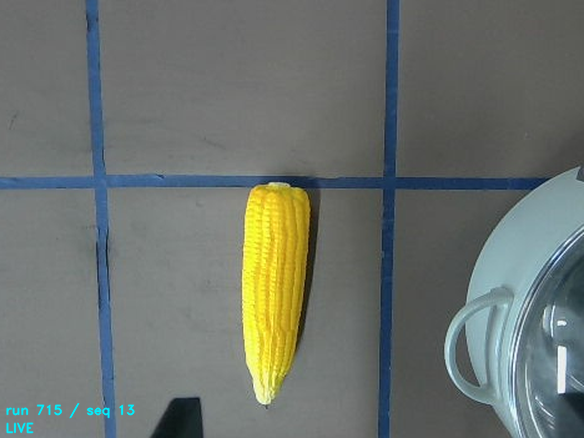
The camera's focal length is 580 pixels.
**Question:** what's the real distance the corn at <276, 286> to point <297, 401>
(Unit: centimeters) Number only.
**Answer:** 12.6

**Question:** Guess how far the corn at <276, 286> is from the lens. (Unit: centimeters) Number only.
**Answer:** 44.6

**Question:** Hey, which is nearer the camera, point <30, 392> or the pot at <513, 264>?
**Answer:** pot at <513, 264>

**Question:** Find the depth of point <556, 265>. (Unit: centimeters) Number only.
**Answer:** 33.5

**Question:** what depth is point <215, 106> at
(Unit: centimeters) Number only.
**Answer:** 47.3

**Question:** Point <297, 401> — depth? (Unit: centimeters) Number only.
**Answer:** 51.0

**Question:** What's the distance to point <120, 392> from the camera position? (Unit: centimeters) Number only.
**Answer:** 52.1

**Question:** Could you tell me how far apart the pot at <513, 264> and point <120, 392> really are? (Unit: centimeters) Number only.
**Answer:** 35.1

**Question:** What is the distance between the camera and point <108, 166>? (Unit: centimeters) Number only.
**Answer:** 48.8

